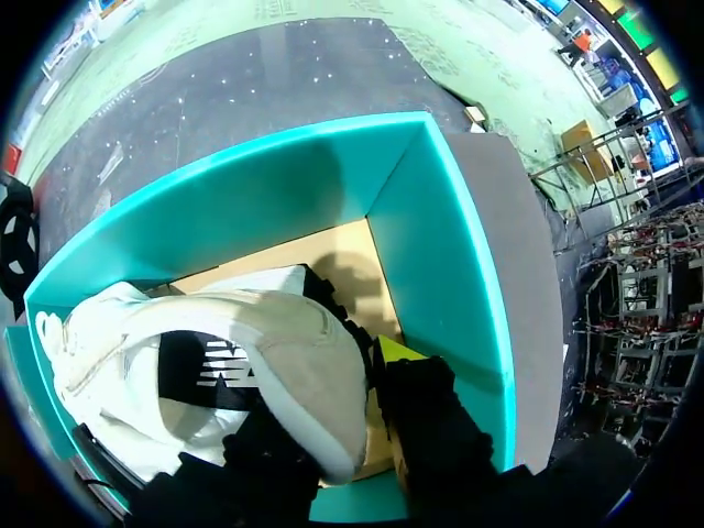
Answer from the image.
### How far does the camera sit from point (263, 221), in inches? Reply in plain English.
Point (263, 221) is at a depth of 5.4 in.

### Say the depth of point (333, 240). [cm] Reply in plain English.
Point (333, 240) is at a depth of 20.8 cm.

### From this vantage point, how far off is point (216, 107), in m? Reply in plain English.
Measured from the camera, point (216, 107) is 0.993 m away.

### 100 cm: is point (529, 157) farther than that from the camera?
Yes.

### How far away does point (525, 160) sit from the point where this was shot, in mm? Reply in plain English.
The camera sees point (525, 160) at a depth of 1246 mm.

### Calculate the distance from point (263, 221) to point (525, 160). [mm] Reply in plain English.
In the real scene, point (263, 221) and point (525, 160) are separated by 1821 mm, point to point.

